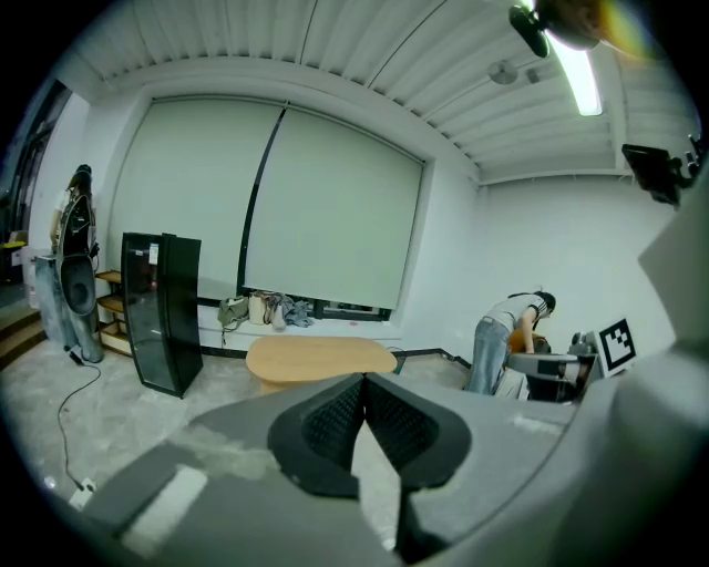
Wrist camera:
Now find how far the spot at <208, 305> is from the spot at <462, 375>. Answer in m. A rough figure will do. Number only.
3.0
Would you say the spot at <462, 375> lies more than 0.93 metres from where the camera is?
yes
How far back from the spot at <237, 229> is the spot at <452, 352> along the optical axis? Answer in m. A rough figure will do. Number only.
0.9
how far away is the spot at <287, 157> from the camera in this shot
Answer in m. A rough figure will do. Number only.
1.2
The spot at <391, 158> nearer to the lens than the spot at <466, 272>?
yes
What's the distance to the spot at <208, 305> from the camera position? Answer in m. A rough figure will do. Number only.
1.3
Using depth, how far is the spot at <237, 229> from the spot at <466, 272>? Answer in m. A rough figure will do. Number only.
2.7
